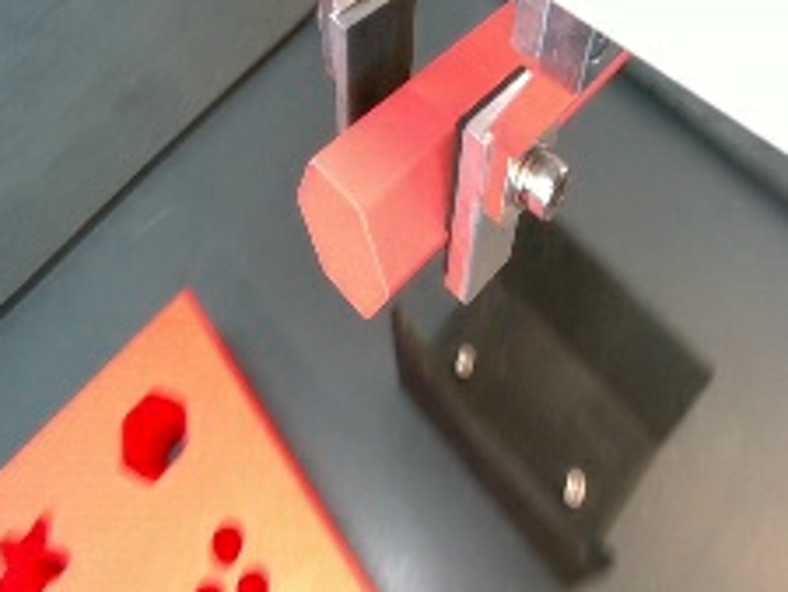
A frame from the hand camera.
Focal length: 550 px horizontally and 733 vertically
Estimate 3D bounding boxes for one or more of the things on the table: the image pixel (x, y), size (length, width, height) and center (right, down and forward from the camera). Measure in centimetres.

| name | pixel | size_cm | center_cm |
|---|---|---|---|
| black metal bracket | [555, 383] | [11.5, 10.8, 6.6] | [7.8, 3.3, 27.7] |

